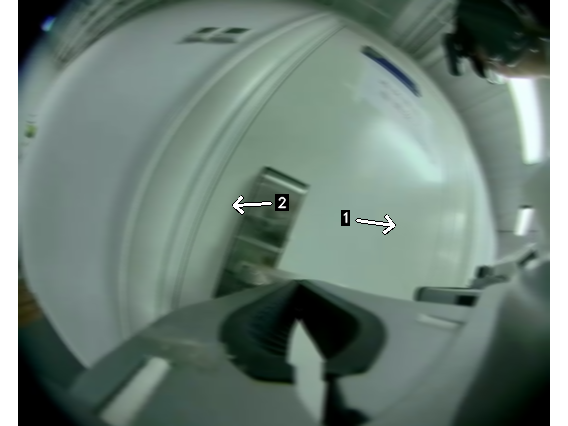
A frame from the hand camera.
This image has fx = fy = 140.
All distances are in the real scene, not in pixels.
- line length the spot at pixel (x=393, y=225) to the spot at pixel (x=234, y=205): 29.9 centimeters
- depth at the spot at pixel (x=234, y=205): 18.3 centimeters
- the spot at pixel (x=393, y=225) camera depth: 23.1 centimeters
